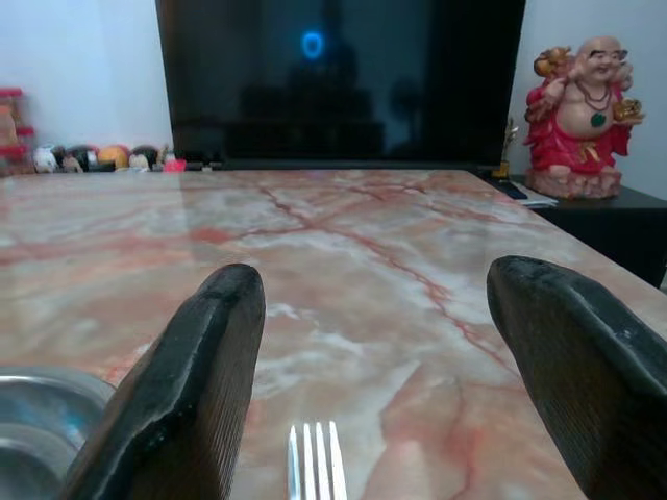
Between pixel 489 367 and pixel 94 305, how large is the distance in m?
0.30

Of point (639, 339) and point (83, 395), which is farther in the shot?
point (83, 395)

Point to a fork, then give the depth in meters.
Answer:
(321, 472), 0.191 meters

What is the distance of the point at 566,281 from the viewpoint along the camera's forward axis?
0.256 ft

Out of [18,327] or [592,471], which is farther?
[18,327]

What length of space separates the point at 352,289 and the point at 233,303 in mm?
288

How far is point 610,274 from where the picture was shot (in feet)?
1.28

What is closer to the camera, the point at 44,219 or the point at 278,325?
the point at 278,325

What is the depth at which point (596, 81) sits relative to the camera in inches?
47.42

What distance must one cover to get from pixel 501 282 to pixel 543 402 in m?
0.03

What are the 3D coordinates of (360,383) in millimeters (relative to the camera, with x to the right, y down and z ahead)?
(16, 81, 248)

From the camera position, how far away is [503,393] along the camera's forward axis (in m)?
0.24

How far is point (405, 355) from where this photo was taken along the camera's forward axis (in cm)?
27.3

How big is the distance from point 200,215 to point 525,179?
3.733 feet

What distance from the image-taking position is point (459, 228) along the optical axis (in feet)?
1.66

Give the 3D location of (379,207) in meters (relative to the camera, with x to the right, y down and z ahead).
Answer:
(0.066, -0.053, 0.587)

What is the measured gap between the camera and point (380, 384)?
247mm

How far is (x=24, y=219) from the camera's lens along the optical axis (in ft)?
1.81
